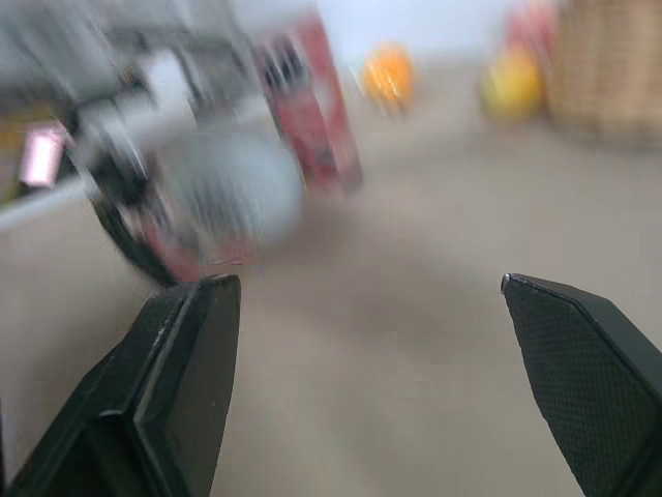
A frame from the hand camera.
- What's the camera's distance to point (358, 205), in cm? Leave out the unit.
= 35.4
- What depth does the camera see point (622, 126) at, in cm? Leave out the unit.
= 32.9
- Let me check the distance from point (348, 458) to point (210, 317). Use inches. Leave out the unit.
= 4.8
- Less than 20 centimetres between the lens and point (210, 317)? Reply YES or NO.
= YES
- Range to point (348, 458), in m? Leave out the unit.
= 0.168
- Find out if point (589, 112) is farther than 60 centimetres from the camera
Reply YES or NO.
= NO
